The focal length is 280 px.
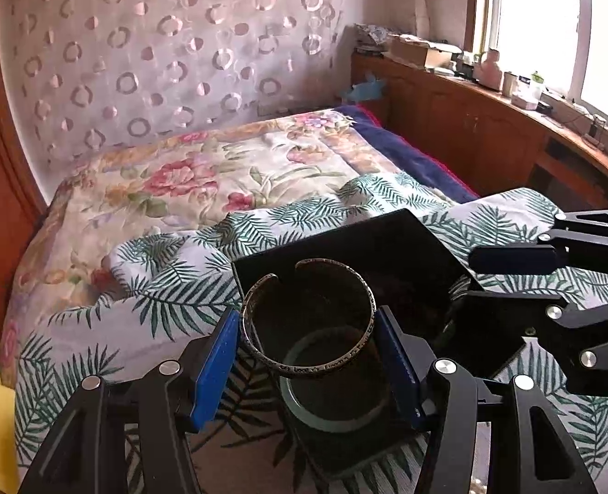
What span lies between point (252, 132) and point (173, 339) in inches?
42.97

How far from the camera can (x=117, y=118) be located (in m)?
1.382

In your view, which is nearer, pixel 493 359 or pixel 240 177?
pixel 493 359

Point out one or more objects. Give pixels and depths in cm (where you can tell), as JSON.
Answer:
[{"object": "silver cuff bangle", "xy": [309, 319]}, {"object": "palm-leaf cloth", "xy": [161, 277], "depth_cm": 49.8}]

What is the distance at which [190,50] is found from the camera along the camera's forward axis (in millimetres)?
1323

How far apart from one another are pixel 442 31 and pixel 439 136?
86.1 centimetres

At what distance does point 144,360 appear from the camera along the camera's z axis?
169 mm

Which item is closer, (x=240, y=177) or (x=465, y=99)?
(x=240, y=177)

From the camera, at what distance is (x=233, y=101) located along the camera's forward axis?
167.6 centimetres

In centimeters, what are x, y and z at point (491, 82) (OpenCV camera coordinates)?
(101.1, -88.3, 108.3)

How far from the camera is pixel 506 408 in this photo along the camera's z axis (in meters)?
0.056

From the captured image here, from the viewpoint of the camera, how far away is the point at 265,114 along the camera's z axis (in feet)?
6.036

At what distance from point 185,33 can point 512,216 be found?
1.846 metres

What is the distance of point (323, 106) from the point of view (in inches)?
75.55

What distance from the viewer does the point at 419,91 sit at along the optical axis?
1.354 meters

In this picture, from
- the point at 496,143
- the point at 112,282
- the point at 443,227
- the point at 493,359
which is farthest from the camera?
the point at 496,143

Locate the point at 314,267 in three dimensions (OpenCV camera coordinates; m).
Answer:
(0.005, 0.010, 0.141)

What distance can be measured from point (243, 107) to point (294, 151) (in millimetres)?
1032
